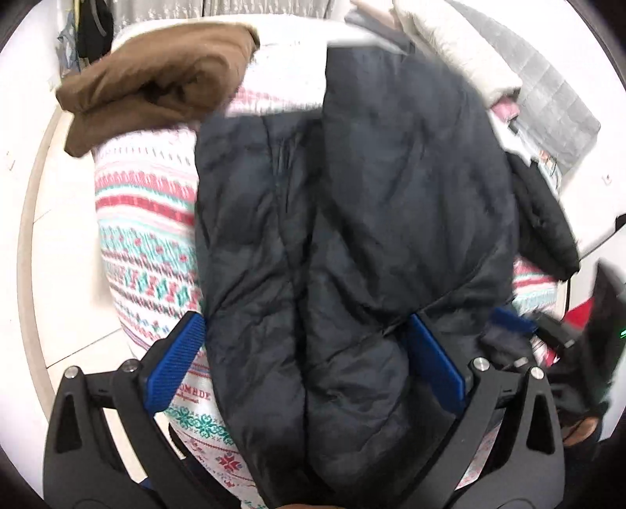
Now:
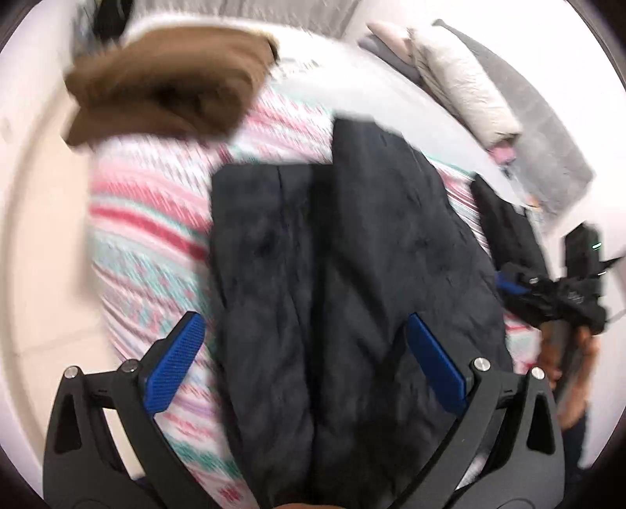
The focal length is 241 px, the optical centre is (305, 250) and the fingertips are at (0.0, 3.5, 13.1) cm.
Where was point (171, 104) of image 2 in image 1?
[156, 98]
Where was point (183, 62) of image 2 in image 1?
[159, 58]
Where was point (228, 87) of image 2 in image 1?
[203, 70]
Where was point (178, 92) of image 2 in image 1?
[160, 85]
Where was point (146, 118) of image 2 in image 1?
[136, 115]
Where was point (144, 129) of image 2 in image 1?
[138, 127]
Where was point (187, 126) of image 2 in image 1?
[175, 115]
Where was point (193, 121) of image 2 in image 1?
[179, 110]
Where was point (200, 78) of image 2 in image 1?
[178, 68]
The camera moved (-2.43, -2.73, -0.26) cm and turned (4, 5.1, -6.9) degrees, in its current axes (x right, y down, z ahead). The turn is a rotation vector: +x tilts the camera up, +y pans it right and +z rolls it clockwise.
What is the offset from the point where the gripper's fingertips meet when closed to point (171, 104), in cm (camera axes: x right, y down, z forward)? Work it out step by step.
Match in image 1: (156, 98)
Lens distortion: too large to triangulate
Depth by eye ≈ 20.8 cm
Right of the camera ≈ -15.4 cm
Down from the camera ≈ -16.8 cm
Offset = (right, down, depth) - fingertips = (-15.4, -16.8, 20.8) - (0.0, 3.5, 13.1) = (-15.4, -20.3, 7.7) cm
Would closing now pinch that exact spot? no
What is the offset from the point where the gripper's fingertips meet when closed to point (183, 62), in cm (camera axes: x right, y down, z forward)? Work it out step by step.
Match in image 1: (159, 58)
Lens distortion: too large to triangulate
Depth by eye ≈ 16.9 cm
Right of the camera ≈ -12.7 cm
Down from the camera ≈ -19.6 cm
Offset = (right, down, depth) - fingertips = (-12.7, -19.6, 16.9) - (0.0, 3.5, 13.1) = (-12.7, -23.1, 3.8) cm
Would closing now pinch that exact spot? no
